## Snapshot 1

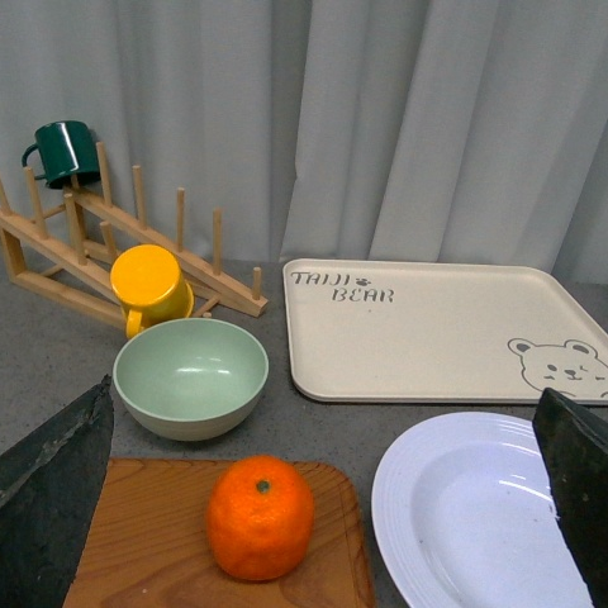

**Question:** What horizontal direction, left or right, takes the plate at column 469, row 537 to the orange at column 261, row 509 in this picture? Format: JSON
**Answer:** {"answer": "left"}

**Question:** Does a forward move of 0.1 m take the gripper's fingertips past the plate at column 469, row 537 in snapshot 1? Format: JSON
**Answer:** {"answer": false}

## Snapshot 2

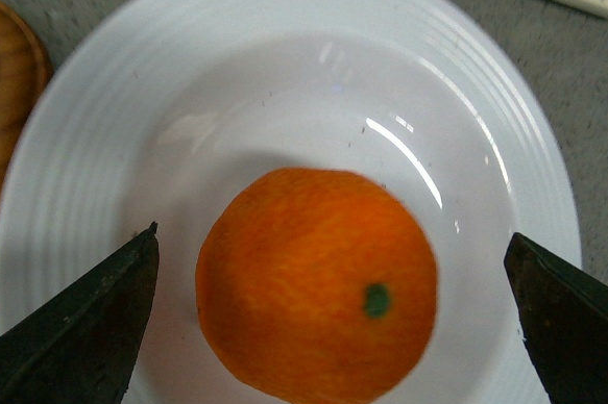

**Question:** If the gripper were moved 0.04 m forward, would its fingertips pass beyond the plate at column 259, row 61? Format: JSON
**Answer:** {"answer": false}

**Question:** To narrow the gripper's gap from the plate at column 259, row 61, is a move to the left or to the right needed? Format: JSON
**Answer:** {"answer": "left"}

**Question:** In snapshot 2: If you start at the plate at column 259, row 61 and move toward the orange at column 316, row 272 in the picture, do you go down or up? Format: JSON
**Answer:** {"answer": "down"}

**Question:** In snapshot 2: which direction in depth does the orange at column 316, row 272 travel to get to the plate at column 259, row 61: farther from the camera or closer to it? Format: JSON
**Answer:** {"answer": "farther"}

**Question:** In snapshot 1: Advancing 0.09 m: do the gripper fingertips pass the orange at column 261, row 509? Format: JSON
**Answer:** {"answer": false}

